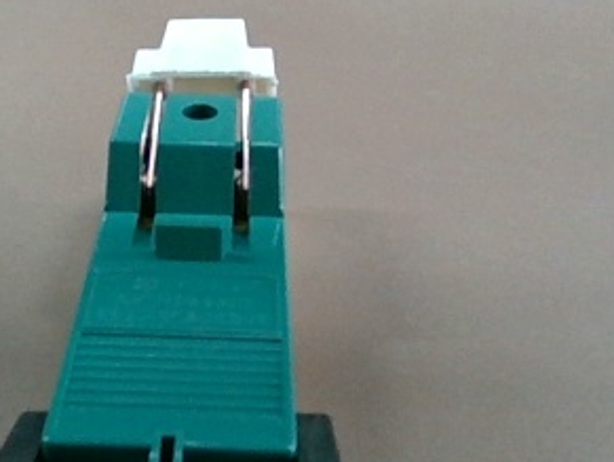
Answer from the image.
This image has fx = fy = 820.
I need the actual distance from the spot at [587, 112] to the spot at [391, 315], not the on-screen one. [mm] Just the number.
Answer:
164
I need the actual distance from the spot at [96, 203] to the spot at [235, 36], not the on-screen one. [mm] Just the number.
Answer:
68
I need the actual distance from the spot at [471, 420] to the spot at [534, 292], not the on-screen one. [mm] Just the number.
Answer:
56
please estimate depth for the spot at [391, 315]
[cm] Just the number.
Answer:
21.8
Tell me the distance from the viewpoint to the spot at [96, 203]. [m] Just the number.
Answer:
0.247
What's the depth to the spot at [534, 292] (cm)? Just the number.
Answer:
23.2
